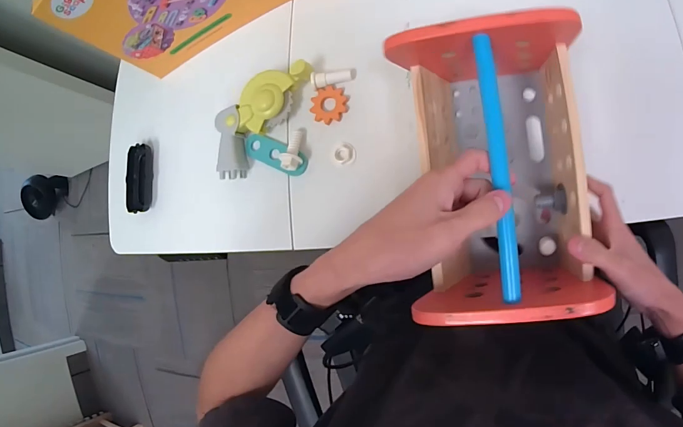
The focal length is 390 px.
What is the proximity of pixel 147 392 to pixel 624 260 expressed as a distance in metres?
1.969

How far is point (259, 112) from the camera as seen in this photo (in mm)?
515

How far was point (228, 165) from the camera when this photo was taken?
0.533 m

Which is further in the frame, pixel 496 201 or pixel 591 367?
pixel 591 367

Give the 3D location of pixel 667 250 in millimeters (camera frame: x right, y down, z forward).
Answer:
(425, 56, 373)

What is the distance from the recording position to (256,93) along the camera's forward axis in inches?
20.22

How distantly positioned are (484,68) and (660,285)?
26.3 cm

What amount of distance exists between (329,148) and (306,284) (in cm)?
26.3

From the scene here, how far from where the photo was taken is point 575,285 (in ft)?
0.974

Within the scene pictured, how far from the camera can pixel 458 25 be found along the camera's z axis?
27.1cm

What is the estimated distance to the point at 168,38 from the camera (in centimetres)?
52.6

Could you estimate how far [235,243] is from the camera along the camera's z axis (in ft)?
1.854

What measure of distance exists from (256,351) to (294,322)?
0.066 metres

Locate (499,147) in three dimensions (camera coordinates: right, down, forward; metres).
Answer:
(0.124, -0.052, 0.282)

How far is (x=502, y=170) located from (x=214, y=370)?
328 mm

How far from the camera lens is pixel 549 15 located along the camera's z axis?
0.774 feet

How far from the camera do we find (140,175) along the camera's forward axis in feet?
2.002

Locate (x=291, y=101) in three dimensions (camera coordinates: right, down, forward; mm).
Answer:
(-74, -153, 518)

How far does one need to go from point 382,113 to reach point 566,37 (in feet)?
0.881
